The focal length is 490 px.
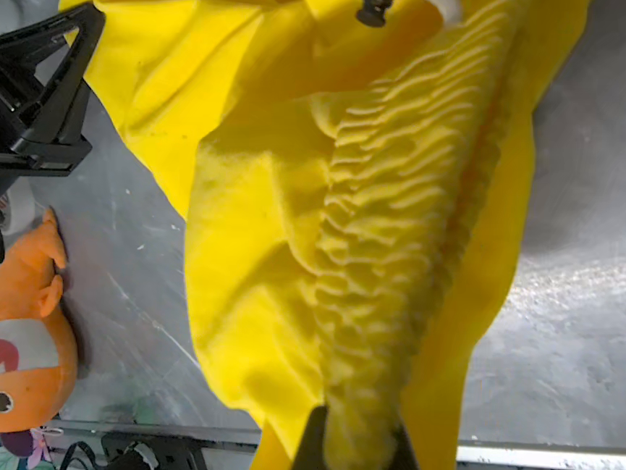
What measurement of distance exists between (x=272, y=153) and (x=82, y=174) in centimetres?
44.8

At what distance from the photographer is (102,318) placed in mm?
591

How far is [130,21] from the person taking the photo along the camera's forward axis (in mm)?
279

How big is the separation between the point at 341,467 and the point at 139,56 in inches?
10.75

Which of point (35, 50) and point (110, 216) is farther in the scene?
point (110, 216)

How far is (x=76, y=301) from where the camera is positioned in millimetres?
625

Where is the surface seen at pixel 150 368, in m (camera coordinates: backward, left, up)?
(-0.551, 0.166, -0.125)

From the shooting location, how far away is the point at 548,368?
0.262 metres

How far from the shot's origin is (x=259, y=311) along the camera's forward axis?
0.145m

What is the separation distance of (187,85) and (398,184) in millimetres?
213

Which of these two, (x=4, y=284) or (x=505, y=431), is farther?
(x=4, y=284)

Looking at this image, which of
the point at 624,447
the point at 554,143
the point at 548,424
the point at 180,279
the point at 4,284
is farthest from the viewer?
the point at 4,284

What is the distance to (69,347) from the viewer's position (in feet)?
2.020

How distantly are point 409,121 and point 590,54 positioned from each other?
0.152 metres

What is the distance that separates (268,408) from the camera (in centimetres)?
14.0

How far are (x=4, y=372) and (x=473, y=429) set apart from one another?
506 millimetres

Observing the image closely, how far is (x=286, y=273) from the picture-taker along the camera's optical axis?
0.143 m

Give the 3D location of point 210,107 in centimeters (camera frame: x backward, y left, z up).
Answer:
(-27.1, 5.6, 6.9)

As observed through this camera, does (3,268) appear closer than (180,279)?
No

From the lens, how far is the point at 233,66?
0.249m

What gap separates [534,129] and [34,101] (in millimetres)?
274

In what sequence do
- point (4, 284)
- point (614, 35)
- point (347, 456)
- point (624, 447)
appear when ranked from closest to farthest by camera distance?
point (347, 456) → point (614, 35) → point (624, 447) → point (4, 284)

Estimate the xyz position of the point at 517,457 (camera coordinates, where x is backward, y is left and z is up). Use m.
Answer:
(-0.290, -0.117, -0.115)
